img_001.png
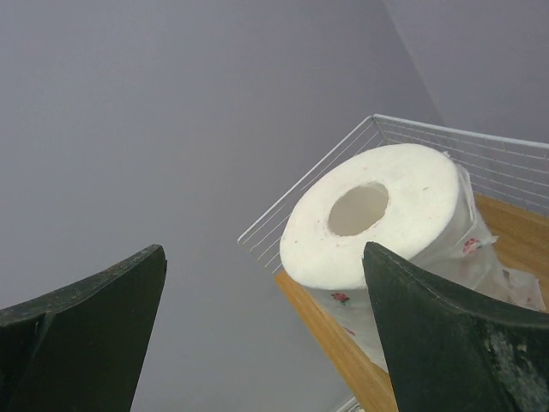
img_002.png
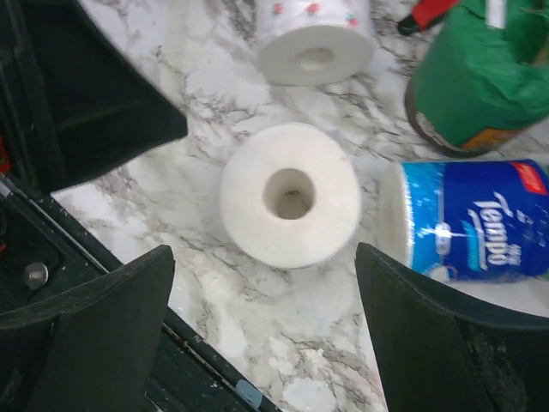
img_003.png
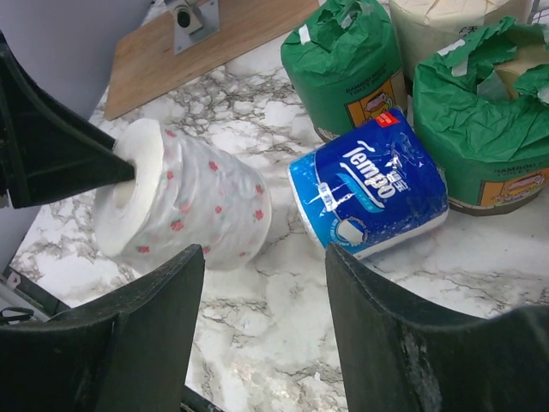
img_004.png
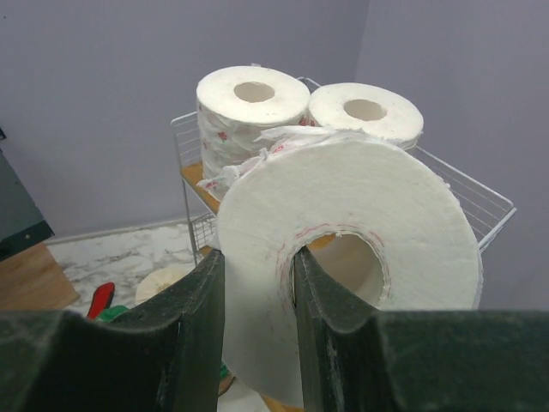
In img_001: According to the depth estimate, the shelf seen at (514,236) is 0.253 meters from the camera.
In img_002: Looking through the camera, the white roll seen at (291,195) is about 0.294 meters away.
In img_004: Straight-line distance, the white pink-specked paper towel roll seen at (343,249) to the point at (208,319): 0.073 meters.
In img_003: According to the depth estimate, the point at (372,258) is 0.341 meters from the camera.
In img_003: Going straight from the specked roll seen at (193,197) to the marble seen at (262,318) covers 0.184 meters.
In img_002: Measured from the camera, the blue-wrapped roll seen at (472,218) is 0.248 meters away.
